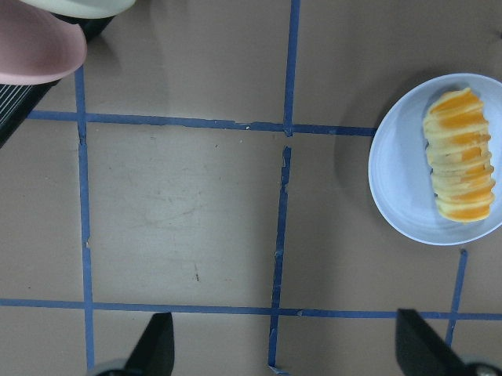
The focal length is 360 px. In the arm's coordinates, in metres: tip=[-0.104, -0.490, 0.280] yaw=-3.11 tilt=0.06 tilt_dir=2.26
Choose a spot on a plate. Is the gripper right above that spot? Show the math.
Plate: at (398, 168)
Going straight down, the gripper lands at: (255, 197)
Gap right in the image ≈ 0.173 m
Gap up in the image ≈ 0.034 m
Image right, in the arm's axes = (cos(yaw), sin(yaw)) = (cos(-3.11), sin(-3.11)) = (-1.000, -0.032)
Image up, in the arm's axes = (-sin(yaw), cos(yaw)) = (0.032, -1.000)
Move = gap right × image right + gap up × image up = 0.173 × (-1.000, -0.032) + 0.034 × (0.032, -1.000) = (-0.172, -0.040) m
Goal = tip + move = (-0.104, -0.490) + (-0.172, -0.040) = (-0.276, -0.530) m
Distance to move = √((-0.172)² + (-0.040)²) = 0.177 m
Lined up (within 0.02 m)? 0.177 ≥ 0.02, so no
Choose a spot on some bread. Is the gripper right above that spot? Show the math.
Bread: at (456, 124)
Going straight down, the gripper lands at: (255, 197)
Gap right in the image ≈ 0.216 m
Gap up in the image ≈ 0.083 m
Image right, in the arm's axes = (cos(yaw), sin(yaw)) = (cos(-3.11), sin(-3.11)) = (-1.000, -0.032)
Image up, in the arm's axes = (-sin(yaw), cos(yaw)) = (0.032, -1.000)
Move = gap right × image right + gap up × image up = 0.216 × (-1.000, -0.032) + 0.083 × (0.032, -1.000) = (-0.213, -0.090) m
Goal = tip + move = (-0.104, -0.490) + (-0.213, -0.090) = (-0.317, -0.580) m
Distance to move = √((-0.213)² + (-0.090)²) = 0.231 m
Lined up (within 0.02 m)? 0.231 ≥ 0.02, so no
